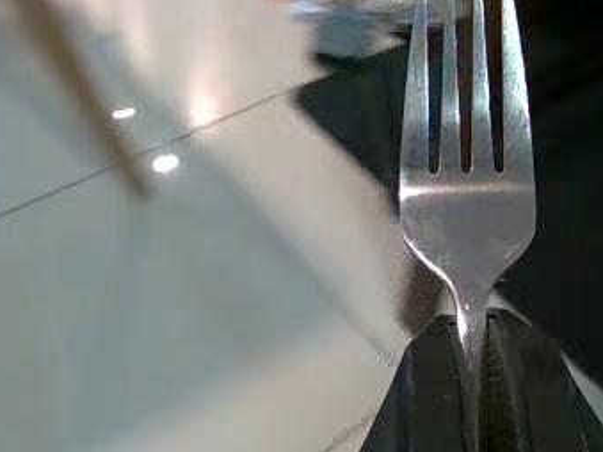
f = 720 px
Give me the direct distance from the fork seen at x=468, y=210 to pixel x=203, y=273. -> 34.5 inches
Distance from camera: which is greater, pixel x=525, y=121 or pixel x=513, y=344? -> pixel x=525, y=121
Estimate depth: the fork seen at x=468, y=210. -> 4.6 inches
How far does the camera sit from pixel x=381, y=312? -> 37.5 inches
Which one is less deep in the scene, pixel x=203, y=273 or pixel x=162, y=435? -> pixel x=162, y=435
